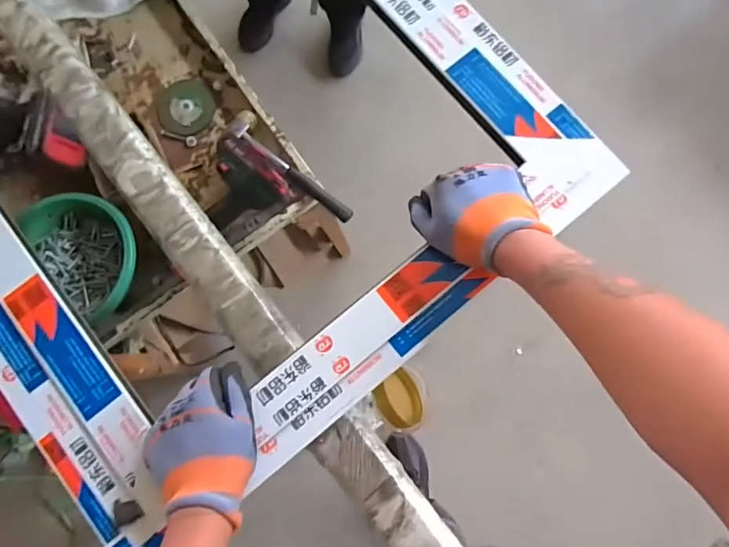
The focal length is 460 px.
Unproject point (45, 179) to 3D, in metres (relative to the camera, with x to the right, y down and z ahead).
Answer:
(-0.599, -0.178, 0.864)

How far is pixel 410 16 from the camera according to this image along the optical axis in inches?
19.94

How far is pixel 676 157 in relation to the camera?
5.541ft

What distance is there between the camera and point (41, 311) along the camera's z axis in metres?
0.465

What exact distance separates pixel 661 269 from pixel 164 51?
1.857m

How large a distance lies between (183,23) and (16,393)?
2.318 feet

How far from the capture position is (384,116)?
152.5cm

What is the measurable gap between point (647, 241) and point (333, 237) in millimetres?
1329

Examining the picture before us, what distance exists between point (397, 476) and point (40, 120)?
73.2 centimetres

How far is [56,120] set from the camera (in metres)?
0.706

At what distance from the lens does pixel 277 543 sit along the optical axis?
1.144 m

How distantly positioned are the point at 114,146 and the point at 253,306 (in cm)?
26.7

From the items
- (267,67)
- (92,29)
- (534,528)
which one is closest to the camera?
(92,29)

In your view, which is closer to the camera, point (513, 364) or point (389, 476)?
point (389, 476)

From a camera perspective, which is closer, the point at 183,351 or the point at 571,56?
the point at 183,351

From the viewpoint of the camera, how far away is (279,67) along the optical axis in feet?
4.911

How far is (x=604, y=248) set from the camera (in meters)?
1.940

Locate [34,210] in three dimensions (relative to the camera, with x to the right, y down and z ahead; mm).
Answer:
(-546, -104, 760)

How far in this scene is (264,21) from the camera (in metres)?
1.516

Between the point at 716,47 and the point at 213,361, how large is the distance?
6.274 feet

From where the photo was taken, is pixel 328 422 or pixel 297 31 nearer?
pixel 328 422

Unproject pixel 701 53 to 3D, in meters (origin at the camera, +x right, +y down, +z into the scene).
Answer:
(1.173, -0.764, 1.596)

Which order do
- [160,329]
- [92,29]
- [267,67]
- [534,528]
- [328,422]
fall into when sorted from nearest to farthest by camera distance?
[328,422], [92,29], [160,329], [534,528], [267,67]
